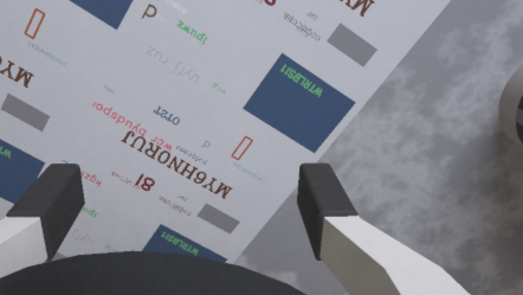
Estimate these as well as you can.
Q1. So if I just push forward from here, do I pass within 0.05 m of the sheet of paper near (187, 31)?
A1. yes

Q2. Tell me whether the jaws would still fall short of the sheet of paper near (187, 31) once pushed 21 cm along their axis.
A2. no

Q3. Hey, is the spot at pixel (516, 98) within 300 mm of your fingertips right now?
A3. yes

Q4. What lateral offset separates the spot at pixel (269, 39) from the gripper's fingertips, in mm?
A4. right: 36 mm

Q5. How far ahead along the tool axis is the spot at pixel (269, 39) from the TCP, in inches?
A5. 4.1 in

